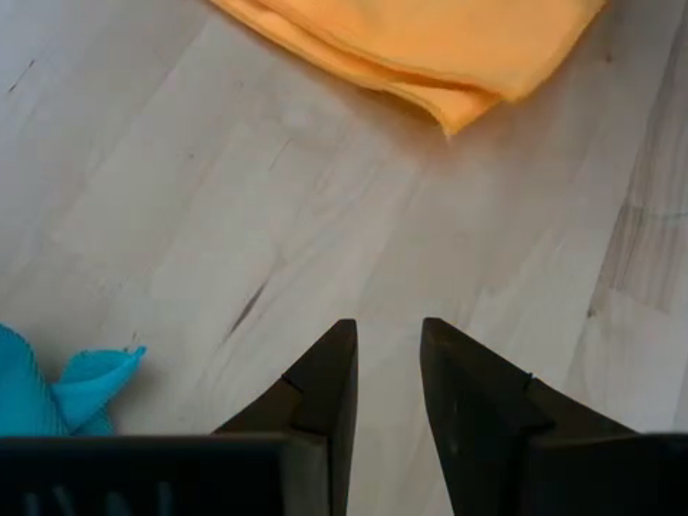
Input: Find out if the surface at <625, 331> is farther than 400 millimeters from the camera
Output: No
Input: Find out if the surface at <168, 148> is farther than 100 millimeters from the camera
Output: Yes
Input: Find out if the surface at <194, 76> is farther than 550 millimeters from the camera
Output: No
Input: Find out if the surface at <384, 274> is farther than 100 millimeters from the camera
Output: Yes
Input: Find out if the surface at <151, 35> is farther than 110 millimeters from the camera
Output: Yes
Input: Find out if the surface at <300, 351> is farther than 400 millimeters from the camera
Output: No
